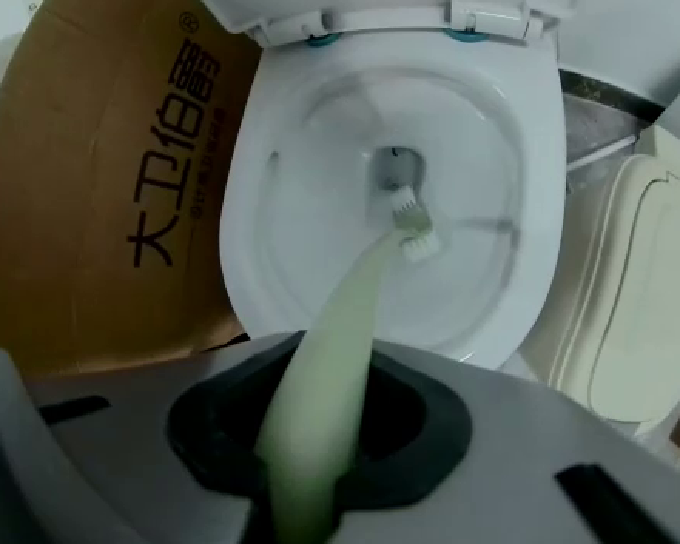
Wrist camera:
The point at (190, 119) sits 0.253m from the camera.
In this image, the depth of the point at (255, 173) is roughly 0.257m.
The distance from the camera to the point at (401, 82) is 0.217m.
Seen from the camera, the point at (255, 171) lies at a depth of 0.256m.
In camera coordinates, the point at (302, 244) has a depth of 0.330m.
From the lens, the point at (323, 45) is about 0.189m away.
